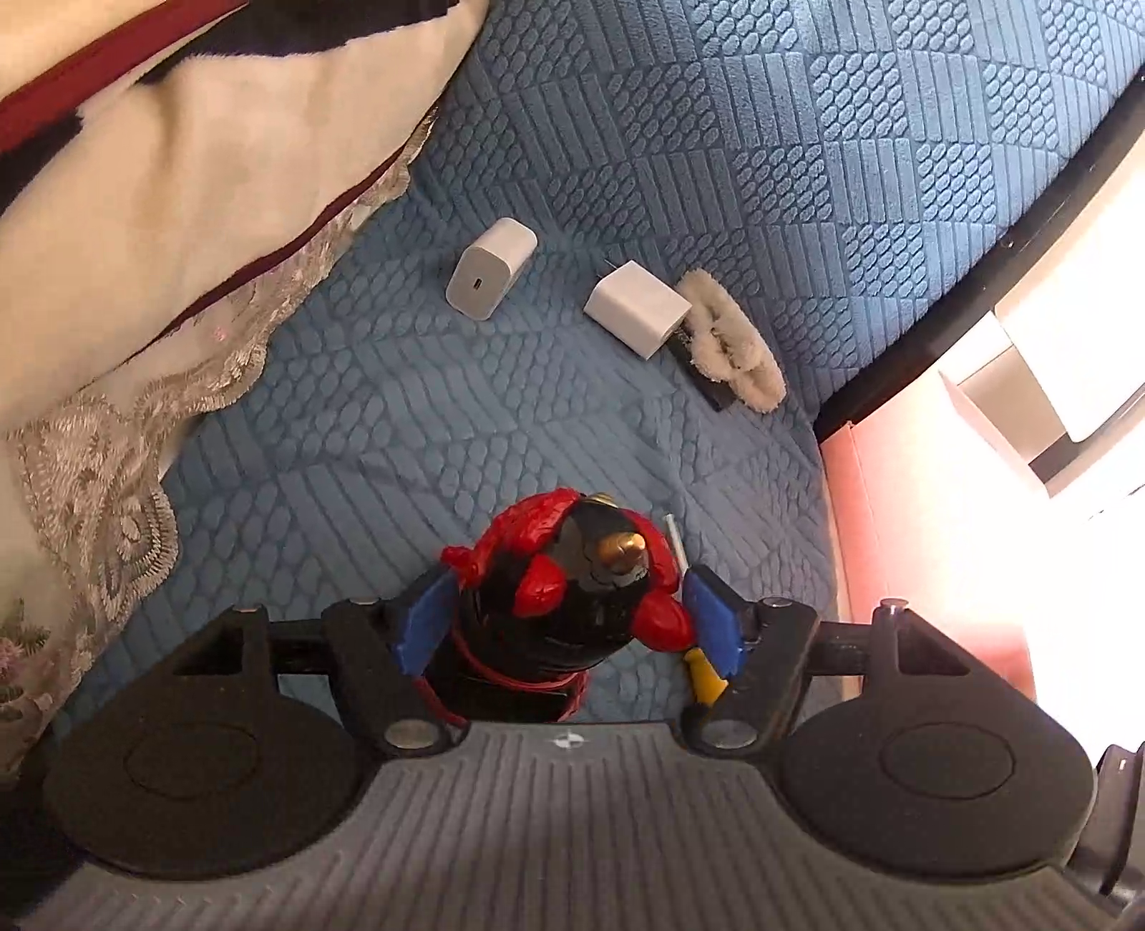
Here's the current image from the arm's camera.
Input: To get the red-and-black figurine sharp after focusing on the white charger block seen at (634, 305), would the focus have to move farther out?
A) yes
B) no
Output: B)
Input: If pixel size alone were used to judge real size, would that method overestimate or underestimate the white charger block seen at (634, 305) relative to the red-and-black figurine?
A) underestimate
B) overestimate
Output: A)
